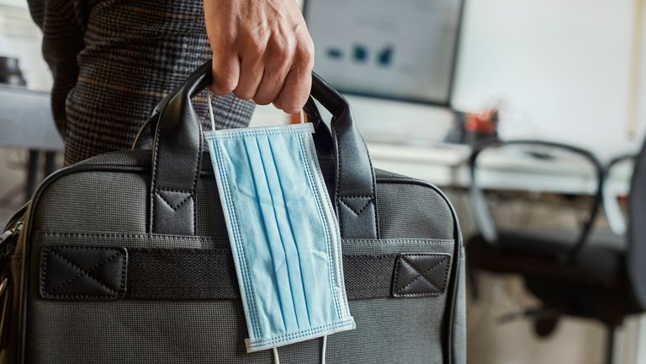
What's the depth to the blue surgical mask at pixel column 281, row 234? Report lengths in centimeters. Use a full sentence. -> The depth of the blue surgical mask at pixel column 281, row 234 is 76.5 cm.
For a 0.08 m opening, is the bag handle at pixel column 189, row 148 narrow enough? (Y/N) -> N
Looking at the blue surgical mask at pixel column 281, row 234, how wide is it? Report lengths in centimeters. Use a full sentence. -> The estimated width of the blue surgical mask at pixel column 281, row 234 is 8.8 cm.
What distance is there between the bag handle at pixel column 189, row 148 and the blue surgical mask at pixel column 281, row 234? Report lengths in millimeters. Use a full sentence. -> The distance separating the bag handle at pixel column 189, row 148 and the blue surgical mask at pixel column 281, row 234 is roughly 104 mm.
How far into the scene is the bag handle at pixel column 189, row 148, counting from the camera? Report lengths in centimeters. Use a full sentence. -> The bag handle at pixel column 189, row 148 sits 73.1 cm from the camera.
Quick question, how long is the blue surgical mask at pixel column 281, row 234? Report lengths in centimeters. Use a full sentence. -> Based on the photo, the length of the blue surgical mask at pixel column 281, row 234 is estimated at 17.6 cm.
